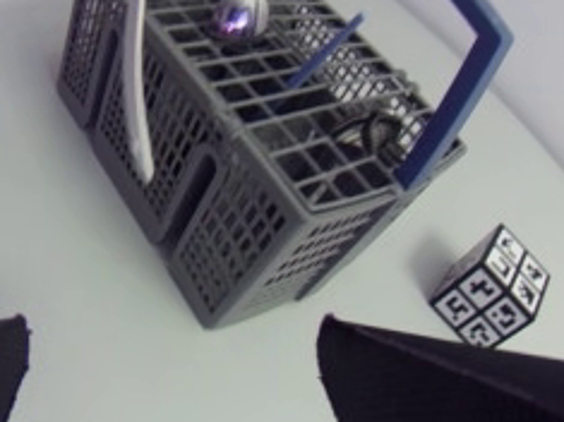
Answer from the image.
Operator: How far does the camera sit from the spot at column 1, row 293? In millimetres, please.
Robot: 258 mm
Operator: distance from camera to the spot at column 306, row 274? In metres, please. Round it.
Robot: 0.30 m
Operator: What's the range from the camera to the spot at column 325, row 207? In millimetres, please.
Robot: 228 mm
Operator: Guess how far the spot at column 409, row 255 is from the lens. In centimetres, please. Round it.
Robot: 42 cm
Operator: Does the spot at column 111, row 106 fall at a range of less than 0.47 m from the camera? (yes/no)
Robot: yes
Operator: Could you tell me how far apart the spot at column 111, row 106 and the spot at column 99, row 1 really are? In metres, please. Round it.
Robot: 0.07 m
